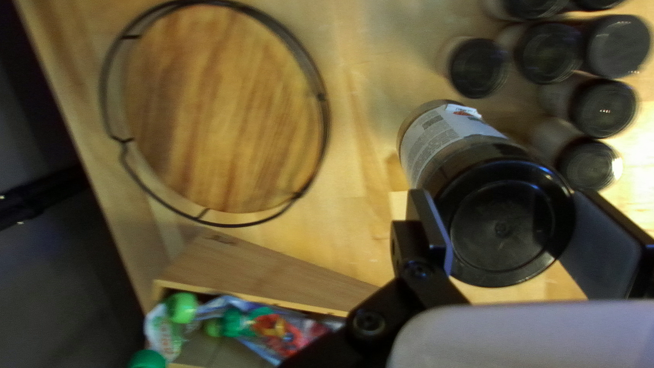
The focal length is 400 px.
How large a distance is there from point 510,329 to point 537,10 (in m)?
0.280

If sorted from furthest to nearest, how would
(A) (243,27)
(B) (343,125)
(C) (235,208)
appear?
(C) (235,208)
(B) (343,125)
(A) (243,27)

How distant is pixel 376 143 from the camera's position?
1.479 feet

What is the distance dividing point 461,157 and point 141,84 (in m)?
0.397

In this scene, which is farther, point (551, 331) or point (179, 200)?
point (179, 200)

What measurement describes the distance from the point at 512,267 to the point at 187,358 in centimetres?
44.8

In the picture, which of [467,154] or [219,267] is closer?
[467,154]

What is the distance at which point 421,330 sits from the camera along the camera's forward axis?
0.255 feet

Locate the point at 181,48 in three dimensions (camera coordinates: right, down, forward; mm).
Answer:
(-151, -140, 423)

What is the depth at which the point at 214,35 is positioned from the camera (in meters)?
0.412

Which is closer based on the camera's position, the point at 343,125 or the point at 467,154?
the point at 467,154

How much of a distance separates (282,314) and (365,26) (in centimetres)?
32.3

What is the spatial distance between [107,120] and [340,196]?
0.297m

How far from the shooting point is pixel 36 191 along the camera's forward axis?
0.634 metres

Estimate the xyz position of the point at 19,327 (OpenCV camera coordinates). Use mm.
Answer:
(-440, 206, 587)

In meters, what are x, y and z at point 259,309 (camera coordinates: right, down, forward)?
(-0.075, 0.139, 0.448)

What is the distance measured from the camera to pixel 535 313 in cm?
7.8

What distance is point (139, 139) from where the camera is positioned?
0.472 metres

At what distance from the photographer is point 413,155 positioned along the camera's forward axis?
0.660ft

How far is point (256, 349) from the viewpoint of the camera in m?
0.487

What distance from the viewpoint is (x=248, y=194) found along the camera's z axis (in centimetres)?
47.6

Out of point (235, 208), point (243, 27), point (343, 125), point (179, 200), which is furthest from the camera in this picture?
point (179, 200)

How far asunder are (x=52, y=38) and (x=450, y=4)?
17.44 inches
